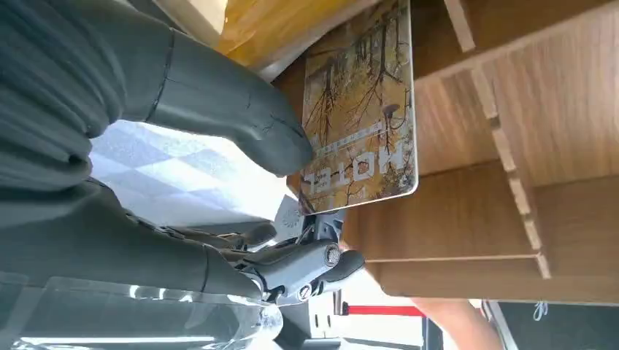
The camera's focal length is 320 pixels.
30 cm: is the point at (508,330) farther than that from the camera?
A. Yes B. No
A.
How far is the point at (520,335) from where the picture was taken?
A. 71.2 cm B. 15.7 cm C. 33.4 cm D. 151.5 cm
A.
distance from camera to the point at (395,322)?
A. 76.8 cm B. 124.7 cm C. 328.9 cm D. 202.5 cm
C.
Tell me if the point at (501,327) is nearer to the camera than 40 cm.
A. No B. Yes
A.
